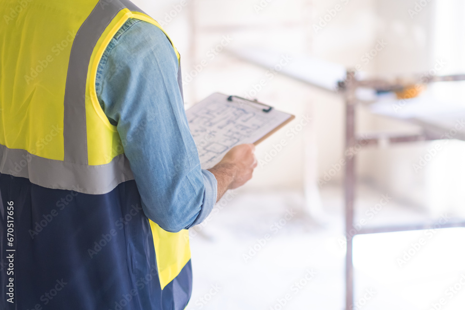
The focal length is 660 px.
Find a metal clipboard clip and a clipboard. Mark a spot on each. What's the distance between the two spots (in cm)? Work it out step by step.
Metal clipboard clip: at (252, 101), depth: about 143.2 cm
Clipboard: at (230, 125), depth: about 138.4 cm
Offset in the image plane: about 7.1 cm
Depth offset = 143.2 - 138.4 = 4.8 cm
Total distance = sqrt(offset in the image plane^2 + depth offset^2) = sqrt(7.1^2 + 4.8^2) = 8.6 cm
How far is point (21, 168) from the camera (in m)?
1.12
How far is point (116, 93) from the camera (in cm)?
101.6
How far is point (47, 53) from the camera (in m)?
1.04
